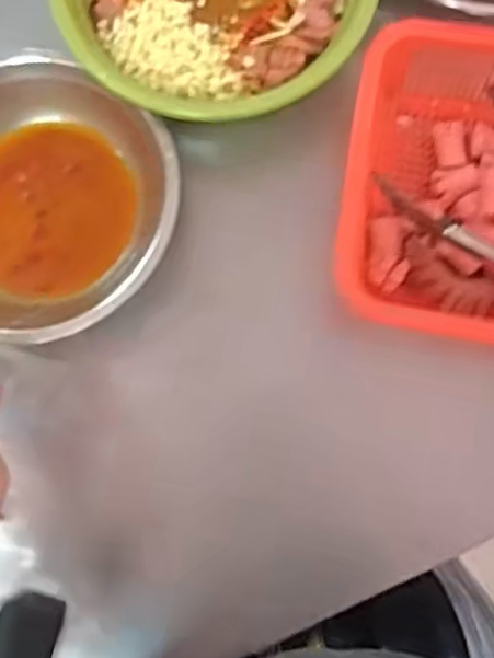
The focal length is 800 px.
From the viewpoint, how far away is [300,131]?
1.854 feet

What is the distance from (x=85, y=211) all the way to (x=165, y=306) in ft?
0.307

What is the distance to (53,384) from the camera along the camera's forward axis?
572 millimetres

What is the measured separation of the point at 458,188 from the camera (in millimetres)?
572

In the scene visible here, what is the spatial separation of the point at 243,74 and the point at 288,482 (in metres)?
0.292

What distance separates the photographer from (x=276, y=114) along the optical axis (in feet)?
1.839

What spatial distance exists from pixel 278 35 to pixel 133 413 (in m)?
0.288

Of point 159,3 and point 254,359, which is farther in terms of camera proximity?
point 254,359

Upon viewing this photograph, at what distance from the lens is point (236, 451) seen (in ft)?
1.932

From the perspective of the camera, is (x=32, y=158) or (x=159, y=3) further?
(x=32, y=158)

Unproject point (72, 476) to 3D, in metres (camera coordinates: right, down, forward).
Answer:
(-0.121, 0.101, 0.572)

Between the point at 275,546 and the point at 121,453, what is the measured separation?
0.126m

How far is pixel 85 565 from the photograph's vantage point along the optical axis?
0.568 m

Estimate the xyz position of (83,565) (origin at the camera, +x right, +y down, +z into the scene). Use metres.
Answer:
(-0.111, 0.158, 0.567)

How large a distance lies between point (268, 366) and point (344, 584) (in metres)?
0.156

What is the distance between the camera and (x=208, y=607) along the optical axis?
0.574 m

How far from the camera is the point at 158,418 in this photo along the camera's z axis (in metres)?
0.585

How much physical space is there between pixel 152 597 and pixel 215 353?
0.169 metres

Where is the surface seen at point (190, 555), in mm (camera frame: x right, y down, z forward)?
(-40, 154, 578)

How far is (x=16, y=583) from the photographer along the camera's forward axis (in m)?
0.557
